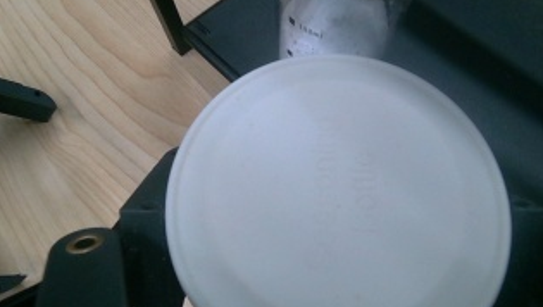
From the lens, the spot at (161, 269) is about 3.0in away.
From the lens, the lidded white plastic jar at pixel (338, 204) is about 2.8in away.
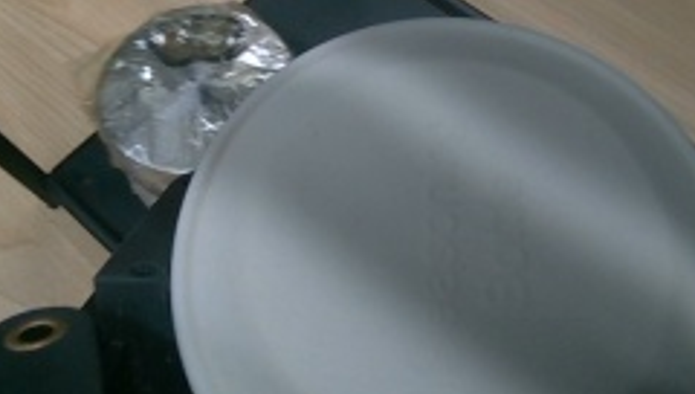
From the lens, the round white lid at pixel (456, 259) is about 2.8in away.
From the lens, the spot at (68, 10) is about 14.0in away.
